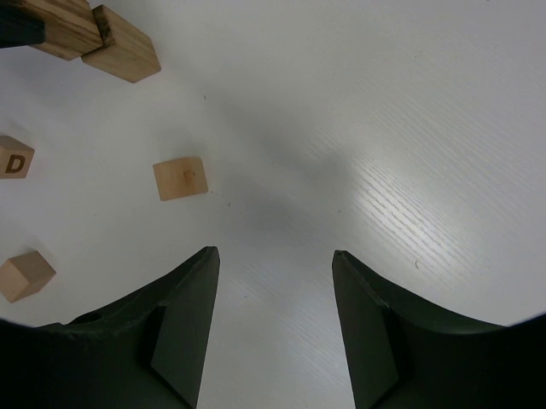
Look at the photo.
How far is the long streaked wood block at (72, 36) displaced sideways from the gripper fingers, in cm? 11.8 centimeters left
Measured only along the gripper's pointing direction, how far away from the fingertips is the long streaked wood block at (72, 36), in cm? 12.5 centimeters
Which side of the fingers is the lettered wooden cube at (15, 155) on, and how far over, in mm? 227 millimeters left
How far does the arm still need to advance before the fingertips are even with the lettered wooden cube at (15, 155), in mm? 147 millimeters
